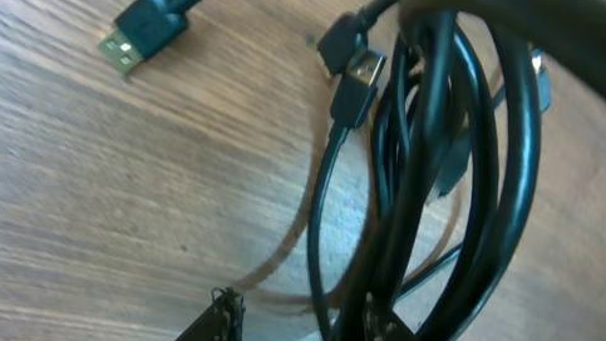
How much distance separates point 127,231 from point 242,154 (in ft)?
0.17

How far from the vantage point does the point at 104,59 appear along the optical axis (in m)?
0.14

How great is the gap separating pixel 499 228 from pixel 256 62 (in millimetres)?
112

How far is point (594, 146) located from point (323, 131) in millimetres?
224

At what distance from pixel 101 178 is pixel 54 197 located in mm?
15

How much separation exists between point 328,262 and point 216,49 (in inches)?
4.30

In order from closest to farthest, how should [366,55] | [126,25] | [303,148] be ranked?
[126,25], [366,55], [303,148]

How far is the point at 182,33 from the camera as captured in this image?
5.72 inches

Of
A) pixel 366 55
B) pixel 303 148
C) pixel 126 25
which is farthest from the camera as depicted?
pixel 303 148

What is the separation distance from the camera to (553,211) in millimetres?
278

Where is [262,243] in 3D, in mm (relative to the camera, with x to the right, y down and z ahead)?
(-17, 32, 177)

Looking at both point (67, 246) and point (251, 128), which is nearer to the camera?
point (67, 246)

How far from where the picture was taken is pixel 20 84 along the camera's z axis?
0.415 feet

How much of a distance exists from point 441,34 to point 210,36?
0.310 ft

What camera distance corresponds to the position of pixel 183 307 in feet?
0.55

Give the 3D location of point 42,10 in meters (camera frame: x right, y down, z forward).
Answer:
(-0.080, -0.049, 0.125)

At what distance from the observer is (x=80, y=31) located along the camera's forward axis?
131mm

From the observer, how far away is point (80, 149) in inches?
5.43

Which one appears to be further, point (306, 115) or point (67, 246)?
point (306, 115)

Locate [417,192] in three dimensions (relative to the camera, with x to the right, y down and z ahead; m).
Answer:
(0.025, 0.005, 0.088)

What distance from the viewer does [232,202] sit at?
0.17 meters

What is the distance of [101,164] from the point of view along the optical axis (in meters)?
0.14
